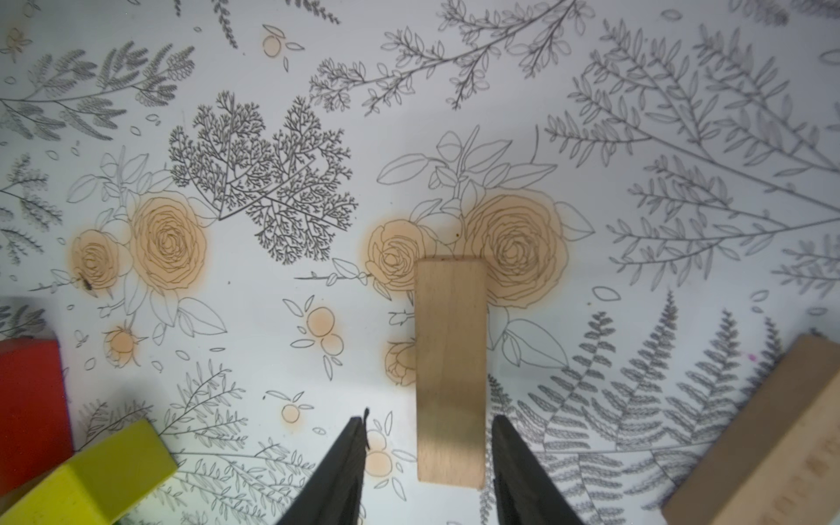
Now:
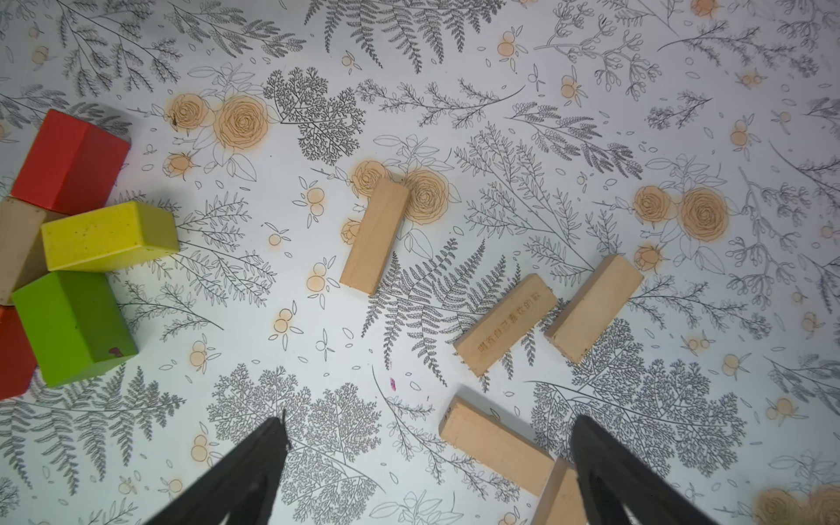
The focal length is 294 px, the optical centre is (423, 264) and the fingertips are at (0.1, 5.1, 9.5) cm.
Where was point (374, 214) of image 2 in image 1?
[432, 339]
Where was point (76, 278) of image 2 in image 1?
out of view
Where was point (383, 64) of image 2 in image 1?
[337, 16]
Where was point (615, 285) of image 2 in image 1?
out of view
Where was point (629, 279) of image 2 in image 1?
out of view
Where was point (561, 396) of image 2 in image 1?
out of view
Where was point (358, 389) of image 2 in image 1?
out of view
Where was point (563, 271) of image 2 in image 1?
out of view
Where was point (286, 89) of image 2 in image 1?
[202, 156]
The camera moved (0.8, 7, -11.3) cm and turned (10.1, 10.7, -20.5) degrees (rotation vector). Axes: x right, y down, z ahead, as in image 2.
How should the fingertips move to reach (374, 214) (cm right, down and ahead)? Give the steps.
Same point in image 1: (432, 339)
Lens distortion: small
With the camera's turn undone = (432, 339) rotated by (-10.1, -10.7, 20.5) degrees = (337, 387)
Disparity in y = 387 - 214 = 173 px
Pixels from centre = 387 - 264 = 123 px
Depth = (focal length * move down - pixels from centre * move ahead) / disparity = (294 * 7 - 123 * (-11.3)) / 173 = (2058 - (-1389.9)) / 173 = 3447.9 / 173 = 19.9 cm
Right of the camera ~ -3.3 cm
Down from the camera ~ -3.1 cm
From the fingertips = (right, down, depth) - fingertips = (-3.3, -3.1, 19.9) - (0.1, 5.1, 9.5) = (-3.4, -8.2, 10.4) cm
Between the fingers? no
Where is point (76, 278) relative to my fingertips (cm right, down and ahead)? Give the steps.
Same point in image 1: out of view, so can't triangulate
Depth ~ 19.2 cm
Right of the camera ~ -22.8 cm
Down from the camera ~ 0.8 cm
From the fingertips = (right, down, depth) - fingertips = (-22.8, 0.8, 19.2) - (0.1, 5.1, 9.5) = (-22.9, -4.3, 9.7) cm
Between the fingers? no
